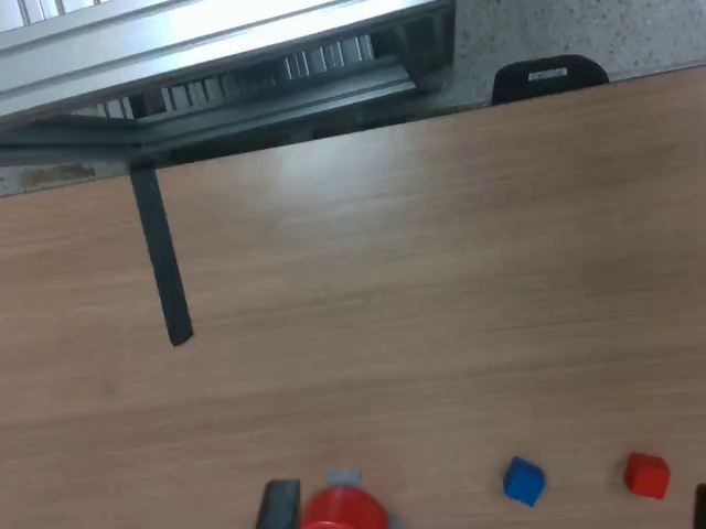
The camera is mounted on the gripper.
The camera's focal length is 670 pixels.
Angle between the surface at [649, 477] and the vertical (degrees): 88°
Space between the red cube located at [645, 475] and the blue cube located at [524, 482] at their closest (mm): 65 millimetres
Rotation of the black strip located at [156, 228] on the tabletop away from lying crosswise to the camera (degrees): 79°
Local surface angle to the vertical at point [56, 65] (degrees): 89°
